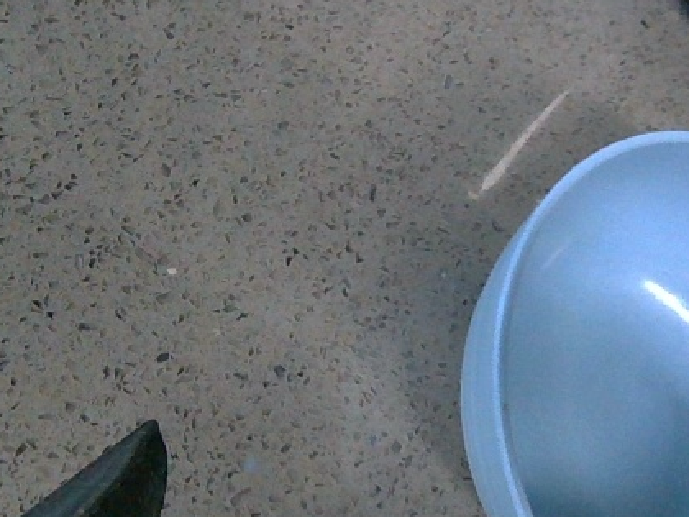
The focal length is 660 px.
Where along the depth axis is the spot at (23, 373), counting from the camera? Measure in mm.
Around 153 millimetres
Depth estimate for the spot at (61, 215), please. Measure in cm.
Around 16.8 centimetres
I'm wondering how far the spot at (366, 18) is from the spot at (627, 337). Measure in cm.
Around 13.2 centimetres
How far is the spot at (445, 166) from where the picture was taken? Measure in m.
Around 0.206 metres
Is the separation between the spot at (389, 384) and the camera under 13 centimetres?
No
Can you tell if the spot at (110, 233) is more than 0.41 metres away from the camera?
No
